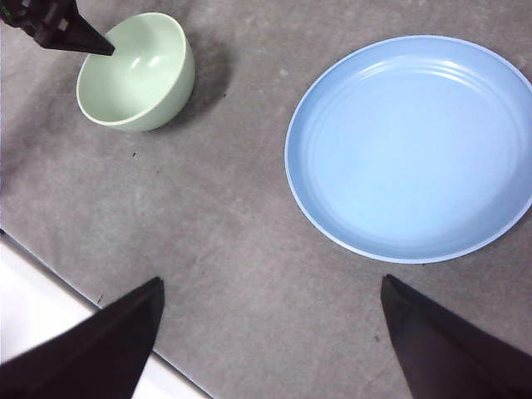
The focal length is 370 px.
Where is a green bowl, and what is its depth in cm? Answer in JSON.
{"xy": [131, 91], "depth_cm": 43.1}
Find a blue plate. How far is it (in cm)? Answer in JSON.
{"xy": [409, 149], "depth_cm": 32.5}
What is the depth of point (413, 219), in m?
0.30
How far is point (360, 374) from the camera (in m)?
0.28
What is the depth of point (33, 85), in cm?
52.1
